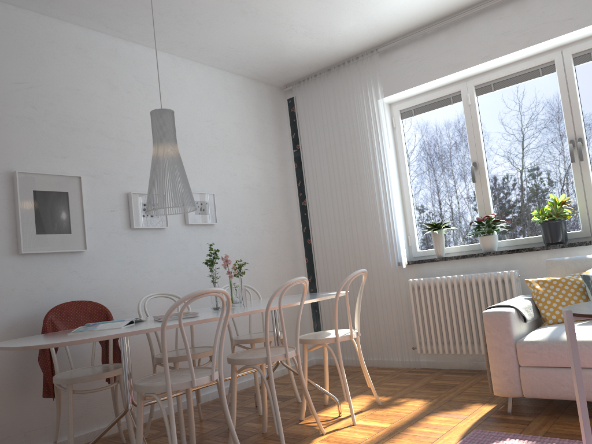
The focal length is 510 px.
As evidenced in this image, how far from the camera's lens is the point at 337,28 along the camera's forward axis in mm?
4230

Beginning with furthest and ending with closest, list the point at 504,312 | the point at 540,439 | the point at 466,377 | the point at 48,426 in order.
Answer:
1. the point at 466,377
2. the point at 48,426
3. the point at 504,312
4. the point at 540,439

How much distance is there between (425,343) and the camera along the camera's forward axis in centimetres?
426

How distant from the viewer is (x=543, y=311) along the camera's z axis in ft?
10.3

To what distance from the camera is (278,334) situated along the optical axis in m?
3.49

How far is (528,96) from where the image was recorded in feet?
13.6

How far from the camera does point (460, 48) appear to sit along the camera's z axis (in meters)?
4.24

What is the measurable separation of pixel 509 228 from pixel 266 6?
8.57 ft

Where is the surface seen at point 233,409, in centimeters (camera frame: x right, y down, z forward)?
(-34, 98, 282)

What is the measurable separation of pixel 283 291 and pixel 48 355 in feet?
4.96

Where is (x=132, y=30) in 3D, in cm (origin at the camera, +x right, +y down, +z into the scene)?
(-125, -152, 390)

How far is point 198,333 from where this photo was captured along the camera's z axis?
4.17 meters

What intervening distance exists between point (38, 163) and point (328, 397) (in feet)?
8.28

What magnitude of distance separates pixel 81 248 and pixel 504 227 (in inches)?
130

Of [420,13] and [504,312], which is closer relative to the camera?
[504,312]

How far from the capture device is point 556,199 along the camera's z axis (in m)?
3.83

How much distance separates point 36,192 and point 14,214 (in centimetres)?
19

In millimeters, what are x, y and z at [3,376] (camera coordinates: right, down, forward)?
(-1735, 861, 3043)

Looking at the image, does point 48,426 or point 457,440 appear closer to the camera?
point 457,440

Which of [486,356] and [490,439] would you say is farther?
[486,356]

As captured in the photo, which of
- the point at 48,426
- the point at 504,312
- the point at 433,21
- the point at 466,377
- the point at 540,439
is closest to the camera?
the point at 540,439

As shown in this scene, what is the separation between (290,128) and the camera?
5.43m

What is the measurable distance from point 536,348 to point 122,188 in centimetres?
297
